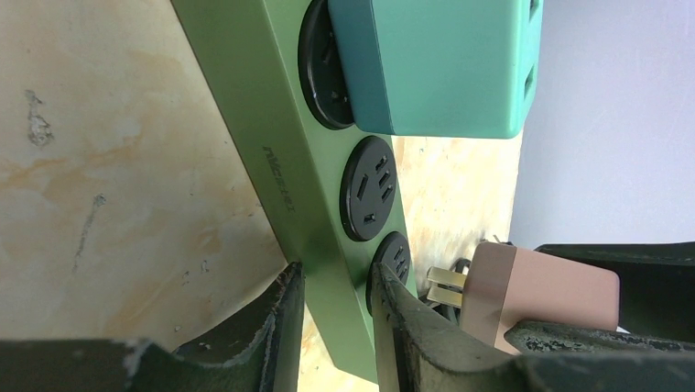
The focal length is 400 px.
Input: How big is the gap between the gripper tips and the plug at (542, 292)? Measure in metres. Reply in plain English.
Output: The plug at (542, 292) lies roughly 0.070 m from the fingertips.
